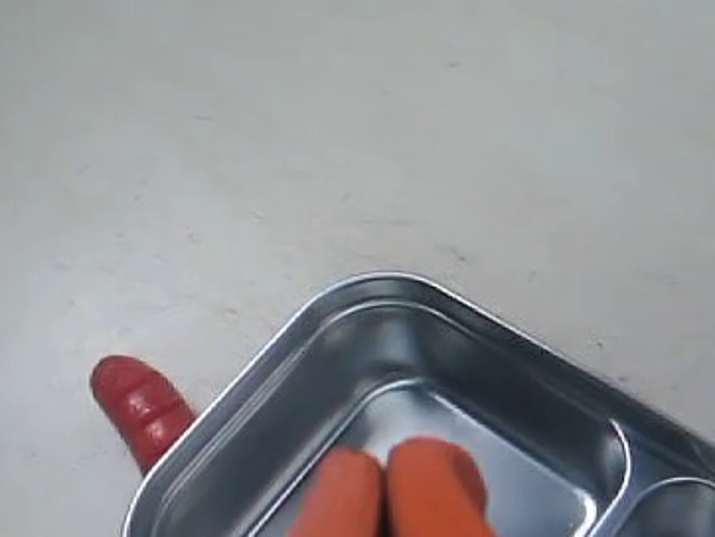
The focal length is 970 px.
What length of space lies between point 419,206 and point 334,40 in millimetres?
131

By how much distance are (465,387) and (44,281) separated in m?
0.221

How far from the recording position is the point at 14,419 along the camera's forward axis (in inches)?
17.30

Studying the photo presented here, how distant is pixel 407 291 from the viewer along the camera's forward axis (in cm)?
36.7

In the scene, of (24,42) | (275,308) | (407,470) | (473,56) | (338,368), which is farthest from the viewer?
(24,42)

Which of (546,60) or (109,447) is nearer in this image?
(109,447)

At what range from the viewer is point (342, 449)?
0.397 meters

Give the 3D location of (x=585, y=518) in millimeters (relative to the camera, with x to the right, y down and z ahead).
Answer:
(85, 93, 361)

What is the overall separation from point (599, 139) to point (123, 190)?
0.242m

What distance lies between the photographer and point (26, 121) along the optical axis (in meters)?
0.551

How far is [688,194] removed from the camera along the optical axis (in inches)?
17.22

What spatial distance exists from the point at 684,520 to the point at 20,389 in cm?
29.0

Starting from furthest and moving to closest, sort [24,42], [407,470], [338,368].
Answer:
[24,42] → [338,368] → [407,470]

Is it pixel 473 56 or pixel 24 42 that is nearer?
pixel 473 56

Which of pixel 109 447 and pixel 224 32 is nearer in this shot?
pixel 109 447

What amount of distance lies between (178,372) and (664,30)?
11.67 inches

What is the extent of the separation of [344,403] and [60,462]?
0.415ft

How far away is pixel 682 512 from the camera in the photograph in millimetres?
324

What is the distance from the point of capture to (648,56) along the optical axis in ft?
1.600

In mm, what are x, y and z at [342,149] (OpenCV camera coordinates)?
(-7, -61, 493)

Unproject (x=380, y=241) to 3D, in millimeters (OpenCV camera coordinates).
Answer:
(11, -13, 456)

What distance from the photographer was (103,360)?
42.3 centimetres

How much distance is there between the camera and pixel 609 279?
1.379 ft
